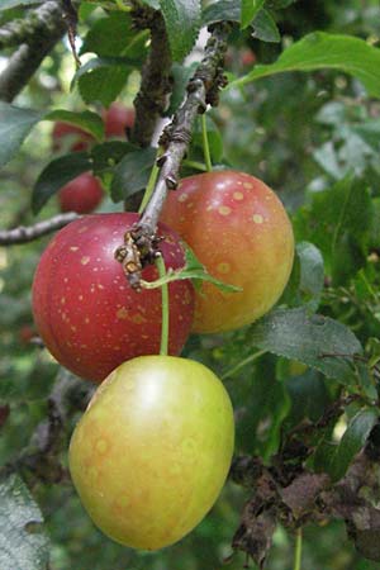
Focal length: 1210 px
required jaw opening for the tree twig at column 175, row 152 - 0.2 inches
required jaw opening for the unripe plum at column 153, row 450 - 1.1 inches
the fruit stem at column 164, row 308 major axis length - 0.7 inches
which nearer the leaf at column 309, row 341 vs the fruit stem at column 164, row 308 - The fruit stem
